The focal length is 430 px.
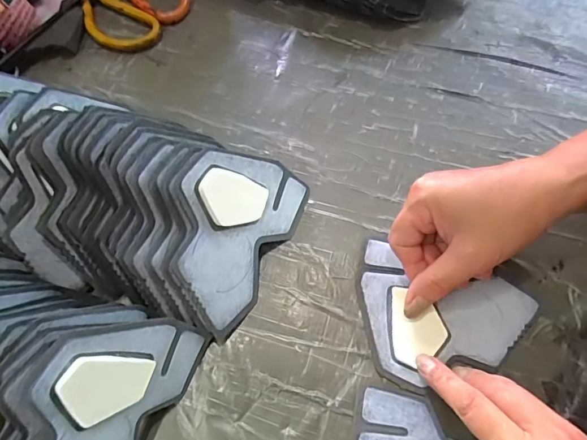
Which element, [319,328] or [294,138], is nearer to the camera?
[319,328]

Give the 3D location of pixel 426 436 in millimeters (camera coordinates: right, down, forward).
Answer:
(85, 138, 275)

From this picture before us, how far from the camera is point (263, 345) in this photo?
0.303m

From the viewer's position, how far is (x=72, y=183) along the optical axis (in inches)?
11.48

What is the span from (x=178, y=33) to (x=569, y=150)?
34.5 centimetres

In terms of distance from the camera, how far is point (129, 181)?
0.869ft

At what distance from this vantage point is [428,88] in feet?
1.288

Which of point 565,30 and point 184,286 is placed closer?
point 184,286

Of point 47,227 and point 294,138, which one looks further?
point 294,138

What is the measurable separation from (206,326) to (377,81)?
261 mm

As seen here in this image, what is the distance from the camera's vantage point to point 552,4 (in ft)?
1.420

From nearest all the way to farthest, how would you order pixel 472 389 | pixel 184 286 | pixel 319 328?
pixel 472 389 < pixel 184 286 < pixel 319 328

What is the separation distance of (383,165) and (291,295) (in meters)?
0.133

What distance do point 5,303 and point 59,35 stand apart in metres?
0.265

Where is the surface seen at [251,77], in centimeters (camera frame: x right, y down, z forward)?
(-3.8, -13.0, 39.6)

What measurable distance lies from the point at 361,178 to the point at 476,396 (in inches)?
7.09

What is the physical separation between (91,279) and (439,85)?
0.333 metres

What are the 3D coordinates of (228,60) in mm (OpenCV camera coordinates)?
(-60, -149, 404)

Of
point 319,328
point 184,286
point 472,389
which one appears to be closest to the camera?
point 472,389

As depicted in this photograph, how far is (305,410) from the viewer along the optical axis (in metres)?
0.286

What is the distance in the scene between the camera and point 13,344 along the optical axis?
0.218 metres

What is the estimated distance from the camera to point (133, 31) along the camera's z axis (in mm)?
418

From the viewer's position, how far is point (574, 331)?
30.1 centimetres
